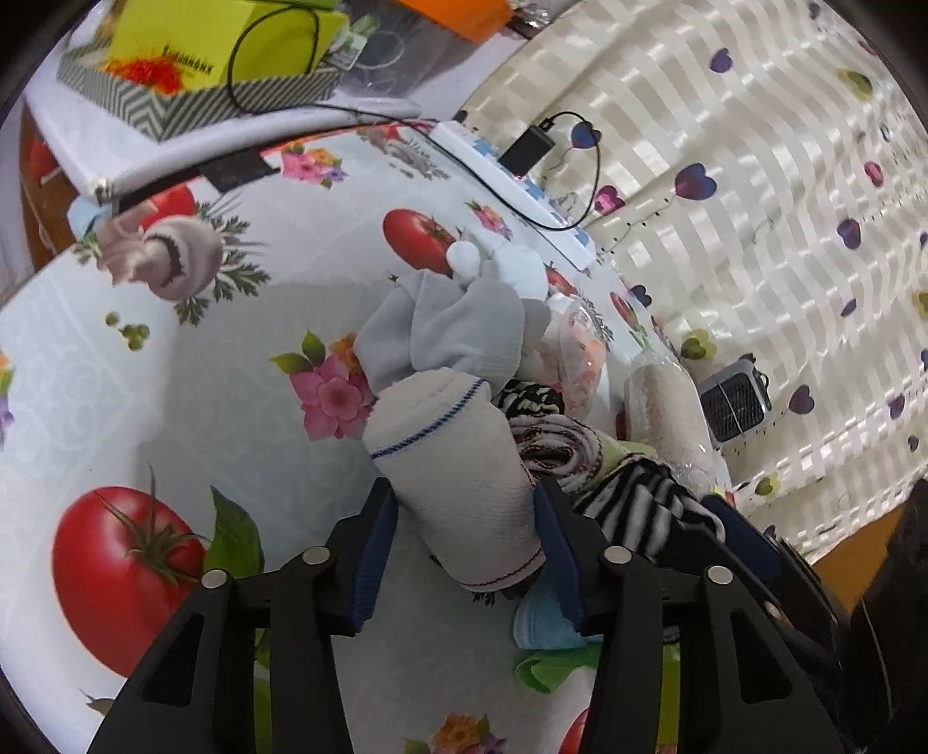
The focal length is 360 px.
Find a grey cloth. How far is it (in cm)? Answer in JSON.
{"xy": [478, 331], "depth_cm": 14.2}
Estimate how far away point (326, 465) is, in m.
0.127
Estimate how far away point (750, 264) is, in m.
0.410
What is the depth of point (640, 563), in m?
0.070
